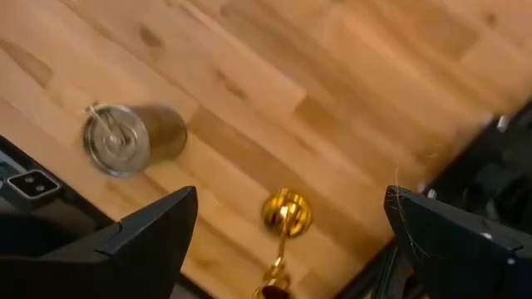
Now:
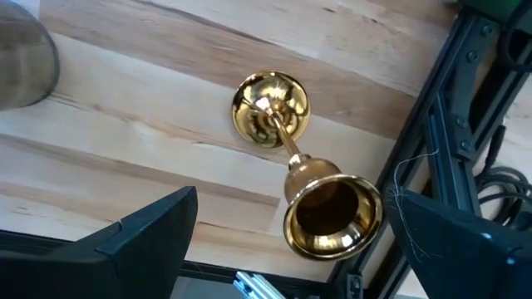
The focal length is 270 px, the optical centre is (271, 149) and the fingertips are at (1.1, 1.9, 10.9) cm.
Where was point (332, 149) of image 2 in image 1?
[316, 253]
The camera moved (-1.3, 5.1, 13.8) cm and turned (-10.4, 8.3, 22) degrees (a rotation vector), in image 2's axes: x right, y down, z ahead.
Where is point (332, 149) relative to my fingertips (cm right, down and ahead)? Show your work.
Same point in image 1: (316, 253)
Lens distortion: small
Corrected for the turn = (316, 253) rotated by (10.4, -8.3, -22) degrees = (300, 184)
Shift in y = 184 - 149 = 35 px
Pixels from centre = 184 - 149 = 35 px
Depth = (focal length * move down - pixels from centre * move ahead) / shift = (270 * 5.1 - 35 * 13.8) / 35 = (1377 - 483) / 35 = 894 / 35 = 25.5 cm
Right of the camera = (x - centre x) * depth / focal length = (332 - 271) * 25.5 / 270 = 5.8 cm
Down from the camera = (y - centre y) * depth / focal length = (149 - 149) * 25.5 / 270 = 0.0 cm
Offset = (right, down, depth) - fingertips = (5.8, 0.0, 25.5) - (1.1, 1.9, 10.9) = (4.7, -1.9, 14.6) cm
Would the fingertips close on that exact spot? no
